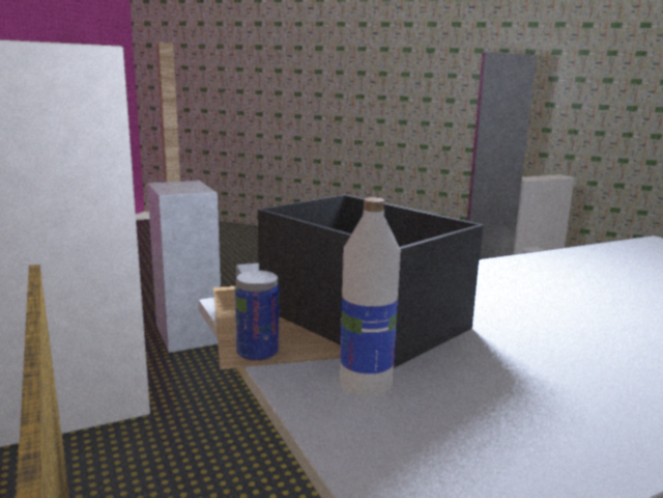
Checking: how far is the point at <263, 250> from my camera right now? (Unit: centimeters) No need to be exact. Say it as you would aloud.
One hundred twenty-two centimetres
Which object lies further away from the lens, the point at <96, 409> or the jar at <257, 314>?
The point at <96, 409>
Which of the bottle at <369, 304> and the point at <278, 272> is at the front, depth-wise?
The bottle at <369, 304>
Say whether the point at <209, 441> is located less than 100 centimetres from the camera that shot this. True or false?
False
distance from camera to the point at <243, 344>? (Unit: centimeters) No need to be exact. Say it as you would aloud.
One hundred two centimetres
